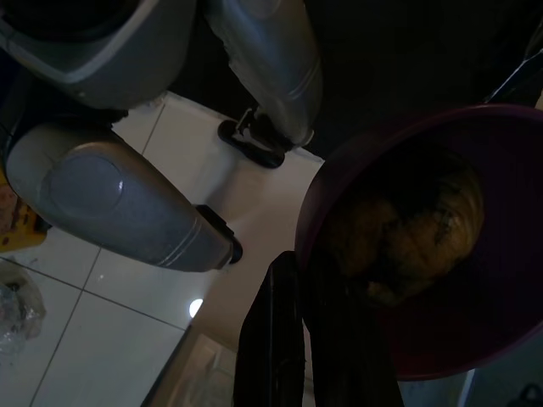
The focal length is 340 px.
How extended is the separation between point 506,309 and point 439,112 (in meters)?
0.081

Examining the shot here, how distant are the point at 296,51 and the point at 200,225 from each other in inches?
8.53

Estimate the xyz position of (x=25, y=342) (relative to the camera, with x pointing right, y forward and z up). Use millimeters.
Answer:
(-613, 850, -361)

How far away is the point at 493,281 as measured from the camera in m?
0.125

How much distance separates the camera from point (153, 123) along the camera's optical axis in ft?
2.844

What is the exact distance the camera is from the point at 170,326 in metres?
0.843

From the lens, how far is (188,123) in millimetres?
871

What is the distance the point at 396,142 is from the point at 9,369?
3.627 feet

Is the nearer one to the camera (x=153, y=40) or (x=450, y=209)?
(x=450, y=209)

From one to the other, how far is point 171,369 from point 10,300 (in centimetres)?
47.4

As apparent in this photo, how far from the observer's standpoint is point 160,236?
337 mm

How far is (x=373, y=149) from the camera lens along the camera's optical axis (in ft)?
0.270

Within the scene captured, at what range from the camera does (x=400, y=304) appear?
13.3 centimetres

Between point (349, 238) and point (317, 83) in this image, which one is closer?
point (349, 238)

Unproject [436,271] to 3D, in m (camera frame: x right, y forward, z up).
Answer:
(0.052, 0.109, -0.023)

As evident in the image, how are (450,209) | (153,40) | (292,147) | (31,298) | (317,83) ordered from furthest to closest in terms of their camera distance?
(31,298) > (292,147) > (317,83) > (153,40) > (450,209)

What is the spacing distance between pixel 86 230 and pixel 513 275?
29.4 cm

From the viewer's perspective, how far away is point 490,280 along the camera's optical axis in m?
0.126

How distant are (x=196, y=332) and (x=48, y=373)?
40.1 cm

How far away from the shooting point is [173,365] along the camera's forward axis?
2.219 feet

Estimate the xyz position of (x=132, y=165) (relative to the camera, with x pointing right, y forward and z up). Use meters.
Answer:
(-0.117, 0.288, 0.027)

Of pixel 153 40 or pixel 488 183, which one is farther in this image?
pixel 153 40

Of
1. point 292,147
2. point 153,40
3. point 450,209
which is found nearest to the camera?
point 450,209
